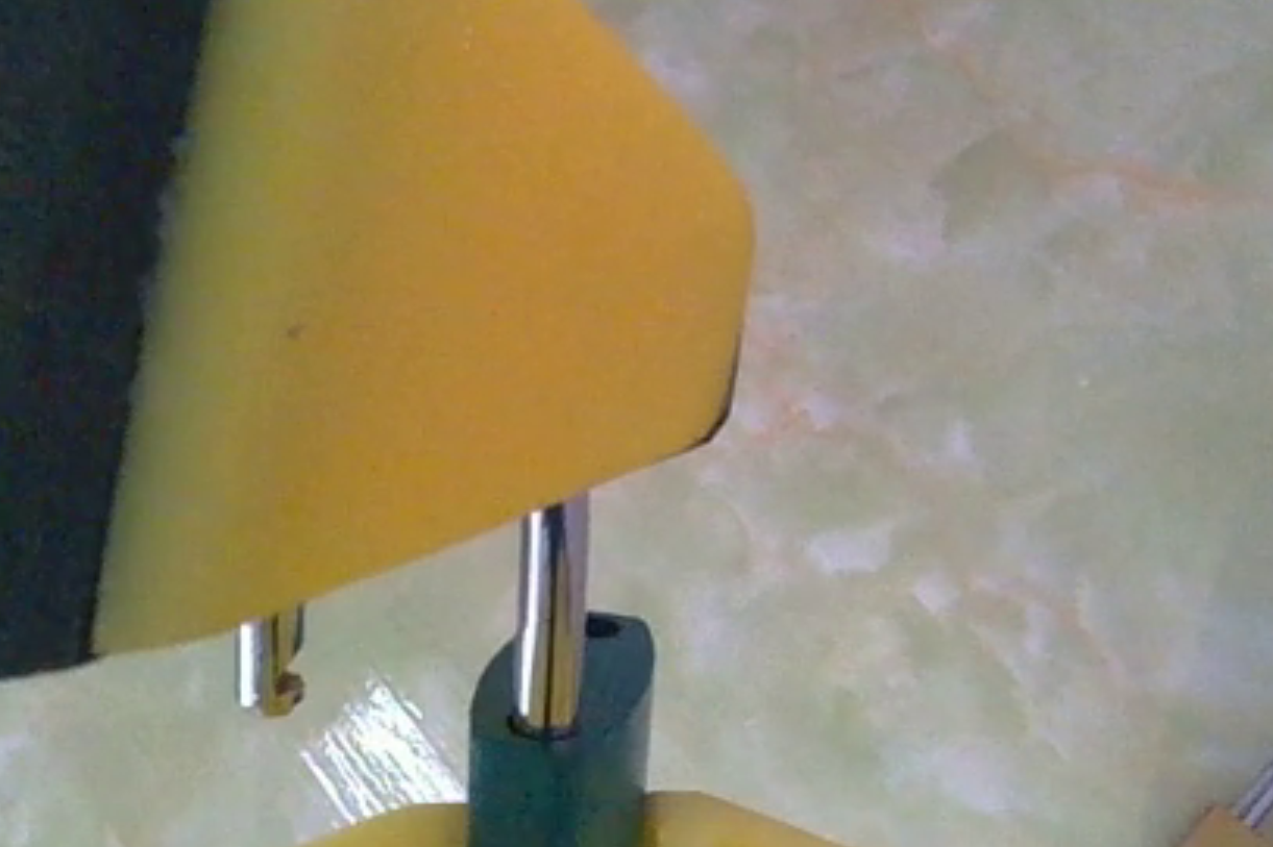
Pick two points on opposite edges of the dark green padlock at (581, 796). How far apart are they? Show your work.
Real size ≈ 1.3 cm
Opposite edges: (466, 790), (647, 800)
Size in pixels = √((647 - 466)² + (800 - 790)²) = 181 px
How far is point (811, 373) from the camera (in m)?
0.21
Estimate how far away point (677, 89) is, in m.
0.23
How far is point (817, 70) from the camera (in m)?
0.22
